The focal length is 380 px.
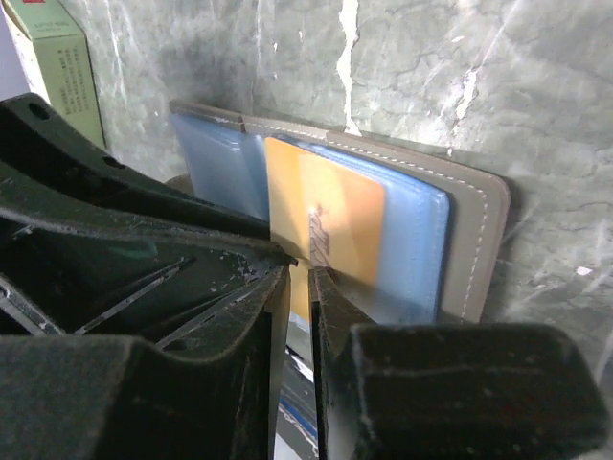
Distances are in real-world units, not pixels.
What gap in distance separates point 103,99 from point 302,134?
8.92 inches

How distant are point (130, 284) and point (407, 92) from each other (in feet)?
0.399

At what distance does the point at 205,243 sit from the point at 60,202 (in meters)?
0.049

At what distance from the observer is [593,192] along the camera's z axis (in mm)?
75

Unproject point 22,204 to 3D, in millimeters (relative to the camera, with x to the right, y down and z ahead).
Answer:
(-90, -7, 115)

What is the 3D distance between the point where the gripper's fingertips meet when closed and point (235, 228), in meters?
0.036

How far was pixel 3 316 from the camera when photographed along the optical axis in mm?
130

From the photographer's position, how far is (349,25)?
100 millimetres

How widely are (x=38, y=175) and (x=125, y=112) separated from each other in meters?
0.132

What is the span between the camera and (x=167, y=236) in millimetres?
133

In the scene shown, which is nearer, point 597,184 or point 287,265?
point 597,184

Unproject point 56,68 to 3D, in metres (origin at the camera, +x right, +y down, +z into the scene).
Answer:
(-0.176, -0.109, 0.255)

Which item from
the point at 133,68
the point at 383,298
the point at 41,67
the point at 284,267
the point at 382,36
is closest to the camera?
the point at 382,36

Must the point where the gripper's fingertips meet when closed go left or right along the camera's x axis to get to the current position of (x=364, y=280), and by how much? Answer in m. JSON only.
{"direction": "right", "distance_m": 0.020}

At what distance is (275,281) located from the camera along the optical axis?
12.5 cm

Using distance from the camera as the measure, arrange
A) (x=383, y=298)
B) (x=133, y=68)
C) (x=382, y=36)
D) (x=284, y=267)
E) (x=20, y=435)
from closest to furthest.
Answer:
(x=20, y=435)
(x=382, y=36)
(x=383, y=298)
(x=284, y=267)
(x=133, y=68)

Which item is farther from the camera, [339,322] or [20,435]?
[339,322]

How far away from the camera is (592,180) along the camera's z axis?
0.243ft

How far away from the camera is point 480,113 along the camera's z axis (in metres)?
0.084

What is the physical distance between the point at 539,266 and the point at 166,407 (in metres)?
0.086

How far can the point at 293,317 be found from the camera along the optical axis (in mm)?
181

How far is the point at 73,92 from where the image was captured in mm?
275

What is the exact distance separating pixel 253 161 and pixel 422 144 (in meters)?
0.073

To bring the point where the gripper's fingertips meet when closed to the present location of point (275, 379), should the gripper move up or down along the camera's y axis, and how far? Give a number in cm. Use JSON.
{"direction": "down", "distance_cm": 3.0}

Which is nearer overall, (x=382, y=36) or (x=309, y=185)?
(x=382, y=36)

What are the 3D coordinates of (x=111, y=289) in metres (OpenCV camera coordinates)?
(-0.078, 0.024, 0.145)

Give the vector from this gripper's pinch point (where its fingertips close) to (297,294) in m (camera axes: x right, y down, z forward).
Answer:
(-0.004, 0.013, 0.019)
